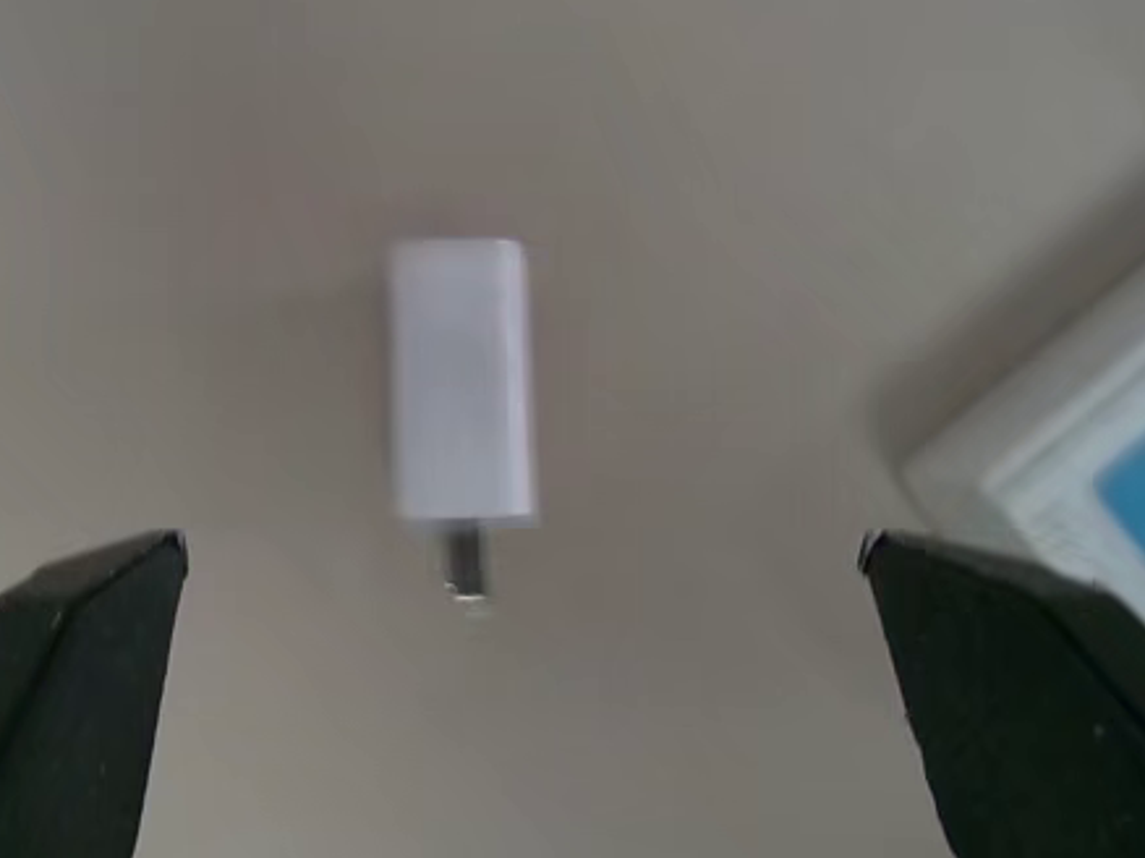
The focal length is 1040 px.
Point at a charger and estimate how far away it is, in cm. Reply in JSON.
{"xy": [461, 380], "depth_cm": 17.8}
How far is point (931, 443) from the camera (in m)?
0.21
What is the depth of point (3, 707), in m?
0.07
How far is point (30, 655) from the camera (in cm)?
7.1
